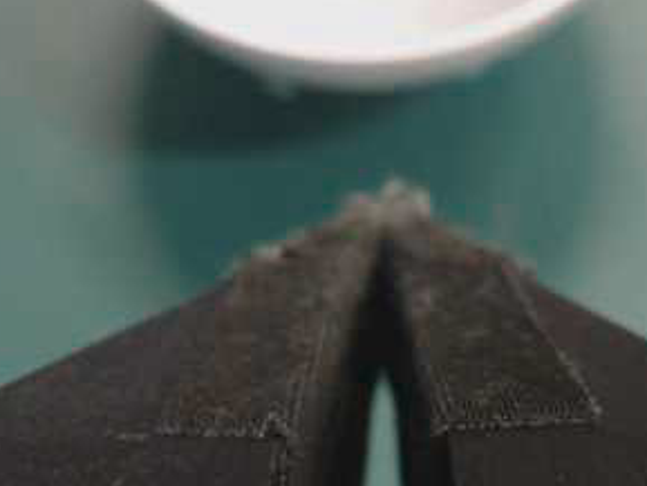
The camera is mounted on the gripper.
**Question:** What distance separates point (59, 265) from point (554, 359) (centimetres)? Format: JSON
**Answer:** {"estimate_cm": 18.8}

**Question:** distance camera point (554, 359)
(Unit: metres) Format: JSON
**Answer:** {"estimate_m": 0.098}

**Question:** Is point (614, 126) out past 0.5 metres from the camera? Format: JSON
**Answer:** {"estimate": false}

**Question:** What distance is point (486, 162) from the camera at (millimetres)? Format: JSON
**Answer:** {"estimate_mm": 284}

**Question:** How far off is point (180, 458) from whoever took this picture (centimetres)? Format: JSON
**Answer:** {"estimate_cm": 8.6}

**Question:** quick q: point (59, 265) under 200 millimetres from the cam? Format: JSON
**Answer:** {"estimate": false}

